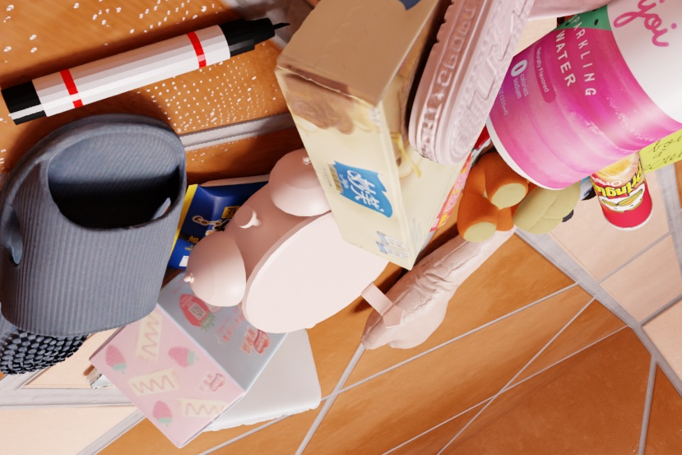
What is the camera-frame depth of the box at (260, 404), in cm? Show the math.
Opposite edges: (88, 383), (310, 343)
Physical size across the line of sight ≈ 21.1 cm
Size in the image = √((310 − 88)² + (383 − 343)²) = 226 px
Focal length ≈ 750 px
Depth = focal length × physical size / size in the image = 750 × 21.1 / 226 = 70.0 cm
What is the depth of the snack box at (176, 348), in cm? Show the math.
Opposite edges: (238, 307), (138, 408)
Physical size across the line of sight ≈ 10.7 cm
Size in the image = √((238 − 138)² + (408 − 307)²) = 142 px
Depth = focal length × physical size / size in the image = 750 × 10.7 / 142 = 56.5 cm
